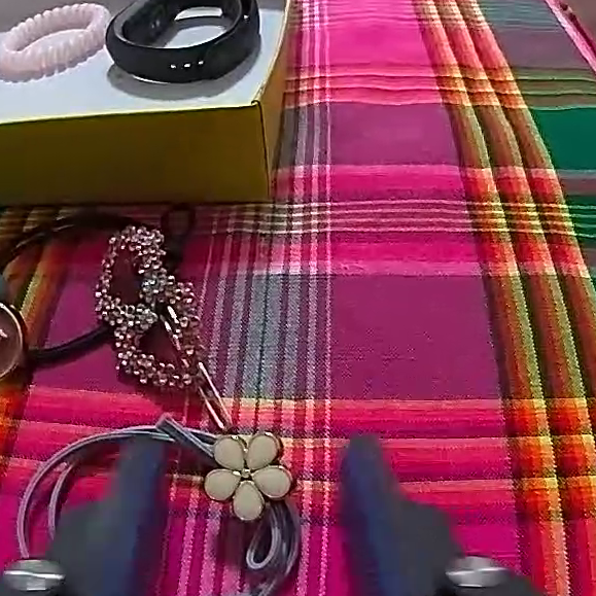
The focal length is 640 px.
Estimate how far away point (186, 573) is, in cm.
11.6
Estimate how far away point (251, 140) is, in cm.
16.2
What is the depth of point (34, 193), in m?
0.185
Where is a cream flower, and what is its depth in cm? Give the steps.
Position in the image: (248, 475)
Endpoints: (232, 435), (260, 516)
Size in pixels = sqrt((260 - 232)^2 + (516 - 435)^2) = 86 px
Physical size ≈ 1.6 cm
Distance from the camera = focal length * physical size / size in pixels = 640 * 1.6 / 86 = 11.9 cm
